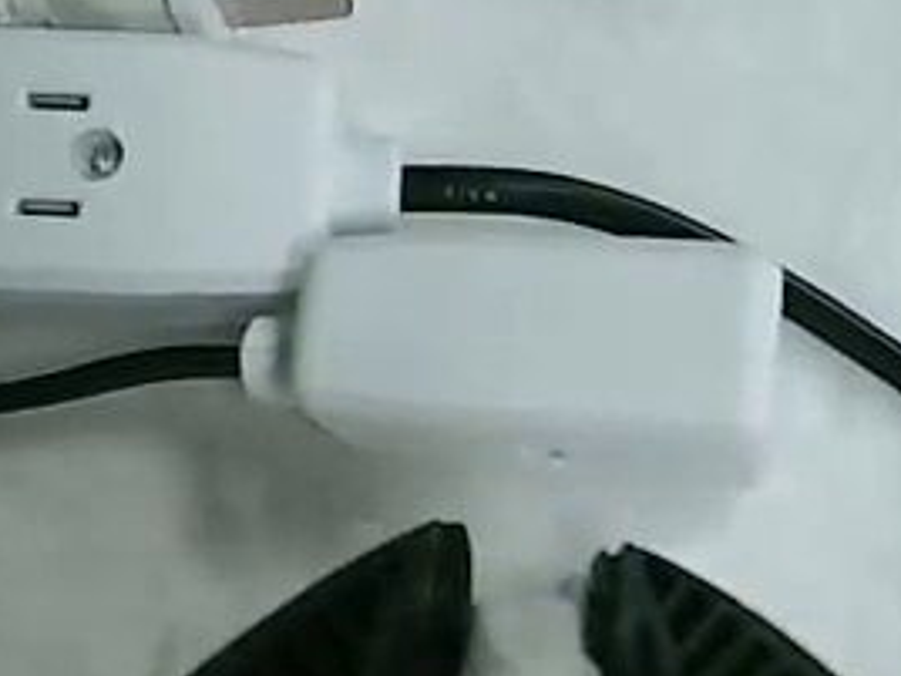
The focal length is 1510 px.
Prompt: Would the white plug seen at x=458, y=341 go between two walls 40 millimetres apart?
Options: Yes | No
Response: Yes

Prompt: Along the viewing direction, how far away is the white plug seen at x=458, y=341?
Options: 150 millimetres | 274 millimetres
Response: 150 millimetres

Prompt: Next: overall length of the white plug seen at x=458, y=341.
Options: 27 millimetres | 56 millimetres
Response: 56 millimetres

